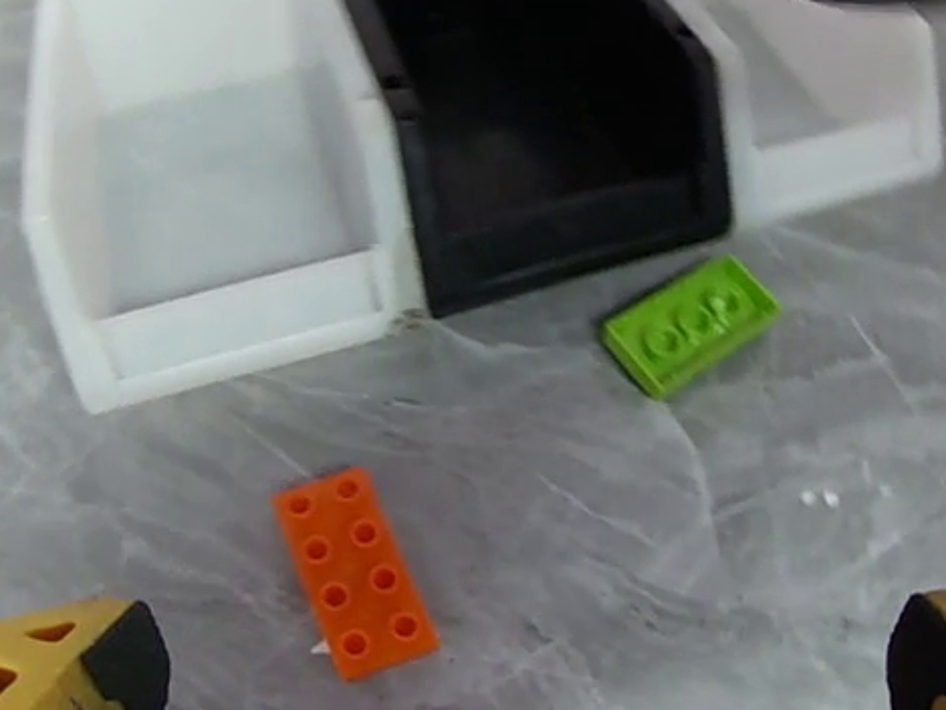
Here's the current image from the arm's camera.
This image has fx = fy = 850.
The white plastic box at pixel 216,222 lies to the gripper's left.
To grasp the green lego at pixel 676,333, the jaws have to slide right.
The straight-line distance between the gripper tips and the orange lego at pixel 374,622 is 16.0 cm.
The remaining forward travel before the fingers are even with the white plastic box at pixel 216,222 is 23.5 cm.
